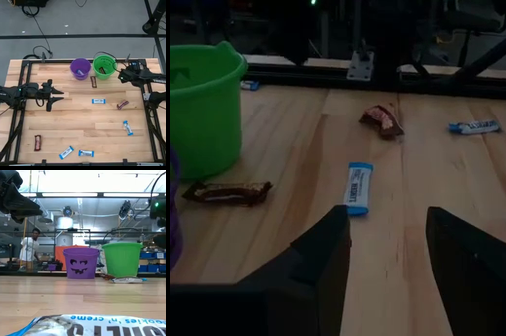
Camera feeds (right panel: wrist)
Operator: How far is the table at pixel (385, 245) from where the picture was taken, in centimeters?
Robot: approximately 33.4 cm
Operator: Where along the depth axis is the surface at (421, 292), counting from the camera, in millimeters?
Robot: approximately 287 mm
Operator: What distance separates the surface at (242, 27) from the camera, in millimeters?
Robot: approximately 3852 mm
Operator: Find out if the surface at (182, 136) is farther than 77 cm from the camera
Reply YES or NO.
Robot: NO
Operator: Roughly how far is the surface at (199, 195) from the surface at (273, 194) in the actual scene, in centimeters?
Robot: approximately 8.5 cm
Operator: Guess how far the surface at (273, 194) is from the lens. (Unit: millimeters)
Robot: approximately 402 mm
